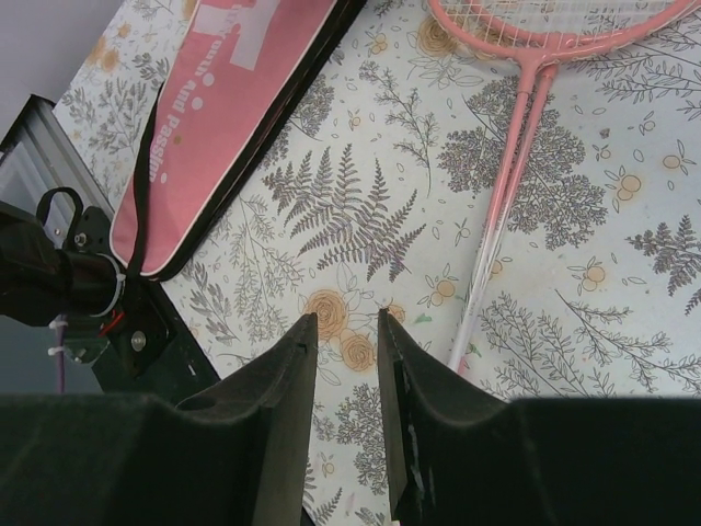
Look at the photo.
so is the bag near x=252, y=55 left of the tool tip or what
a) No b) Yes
b
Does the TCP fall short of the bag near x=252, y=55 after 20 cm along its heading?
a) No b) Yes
b
